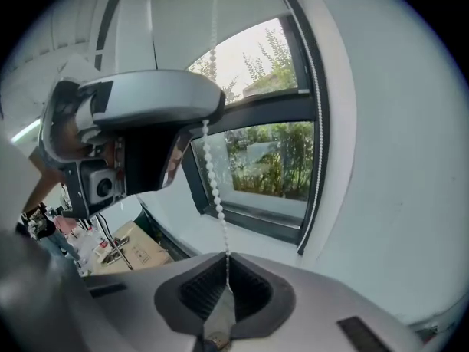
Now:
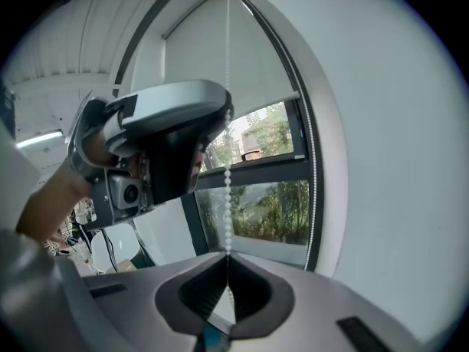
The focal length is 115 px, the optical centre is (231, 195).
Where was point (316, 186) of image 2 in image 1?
[321, 123]
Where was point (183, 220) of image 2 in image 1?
[182, 175]
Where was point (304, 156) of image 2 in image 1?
[309, 90]
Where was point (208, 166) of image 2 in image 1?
hidden
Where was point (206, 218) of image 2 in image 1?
[205, 174]
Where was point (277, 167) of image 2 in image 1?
[280, 105]
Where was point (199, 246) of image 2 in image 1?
[200, 201]
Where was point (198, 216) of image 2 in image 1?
[197, 171]
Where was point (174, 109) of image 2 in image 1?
on the gripper
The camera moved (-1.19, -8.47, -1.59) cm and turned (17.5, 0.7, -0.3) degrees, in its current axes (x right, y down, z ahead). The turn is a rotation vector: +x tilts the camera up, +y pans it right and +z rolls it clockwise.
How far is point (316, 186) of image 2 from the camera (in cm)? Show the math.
Same point in image 1: (321, 123)
Lens distortion: too large to triangulate
Estimated depth ~ 29.6 cm
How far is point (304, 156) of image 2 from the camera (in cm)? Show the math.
Same point in image 1: (309, 90)
Lens distortion: too large to triangulate
Estimated depth ~ 32.4 cm
